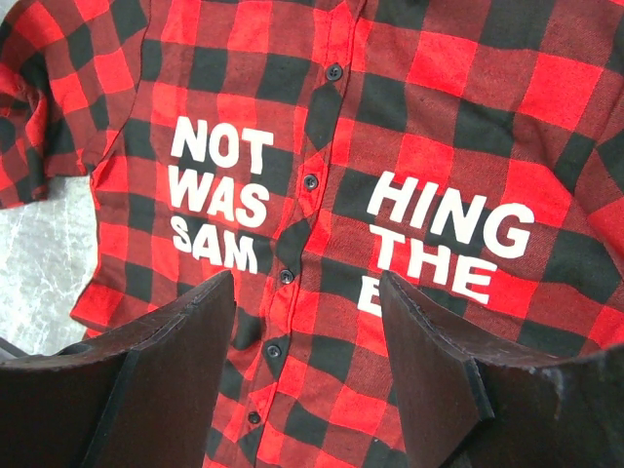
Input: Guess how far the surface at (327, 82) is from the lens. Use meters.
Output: Looks like 0.289 m.
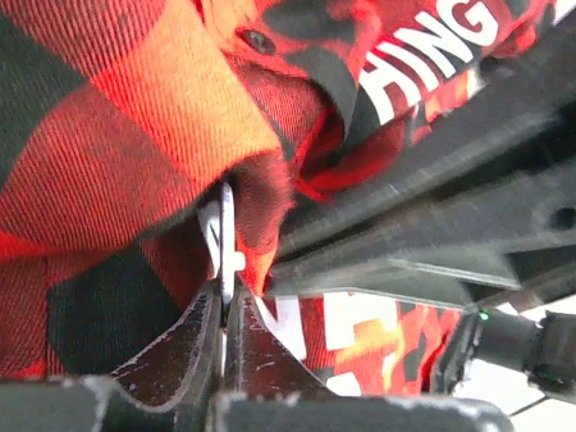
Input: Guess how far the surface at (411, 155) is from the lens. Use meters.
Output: Looks like 0.142 m.
